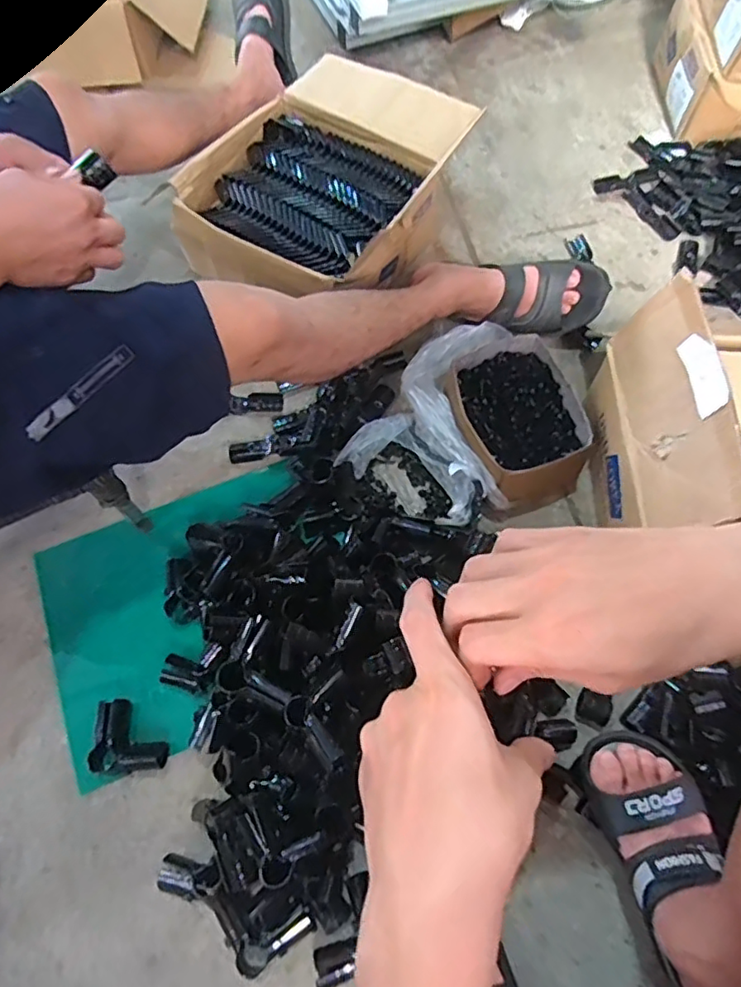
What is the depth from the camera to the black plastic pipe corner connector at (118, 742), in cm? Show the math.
Edge pixels: (88, 753), (169, 753)
Real size across the view ~ 9.3 cm
Size in the image = 169 - 88 = 81 px
Focal length ~ 600 px
Depth = focal length * real size / size in the image = 600 * 9.3 / 81 = 68.9 cm
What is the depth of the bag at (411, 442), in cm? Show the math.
Edge pixels: (355, 433), (483, 498)
Real size across the view ~ 19.7 cm
Size in the image = sqrt((483 - 355)**2 + (498 - 433)**2) = 144 px
Depth = focal length * real size / size in the image = 600 * 19.7 / 144 = 82.1 cm
